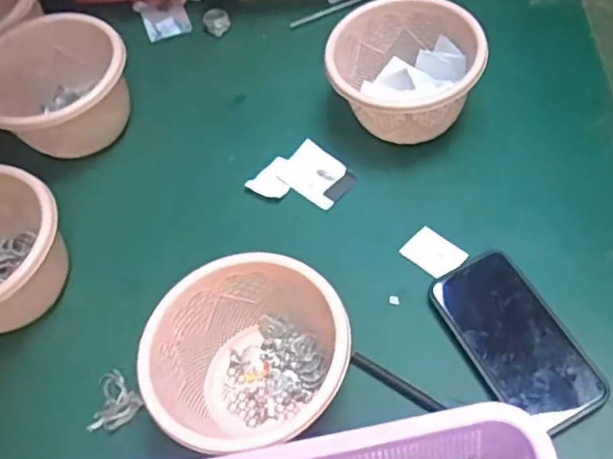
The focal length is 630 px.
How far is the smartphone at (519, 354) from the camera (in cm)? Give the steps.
Edge pixels: (455, 269), (574, 424)
Physical size parallel to the image plane ~ 16.4 cm
Apparent size = sqrt((574 - 455)**2 + (424 - 269)**2) = 195 px
Depth = focal length * physical size / apparent size = 630 * 16.4 / 195 = 53.0 cm
